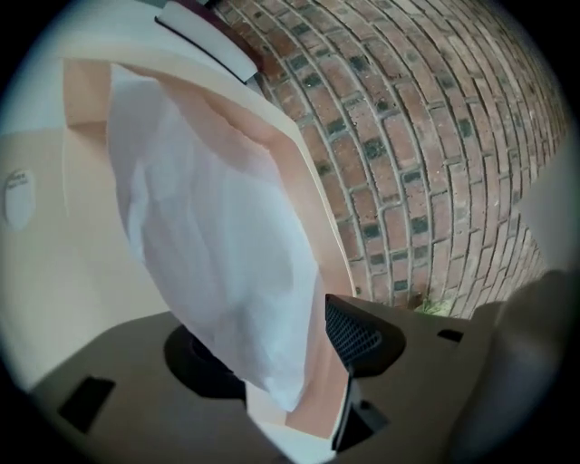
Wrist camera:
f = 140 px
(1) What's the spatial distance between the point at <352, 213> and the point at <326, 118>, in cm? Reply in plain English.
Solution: Somewhere around 24.1 centimeters.
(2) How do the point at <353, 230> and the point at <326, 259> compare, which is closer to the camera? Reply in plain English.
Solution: The closer one is the point at <326, 259>.
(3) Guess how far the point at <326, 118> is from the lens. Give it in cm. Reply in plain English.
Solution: Its depth is about 26.1 centimeters.
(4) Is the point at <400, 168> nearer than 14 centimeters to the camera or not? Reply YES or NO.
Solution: NO
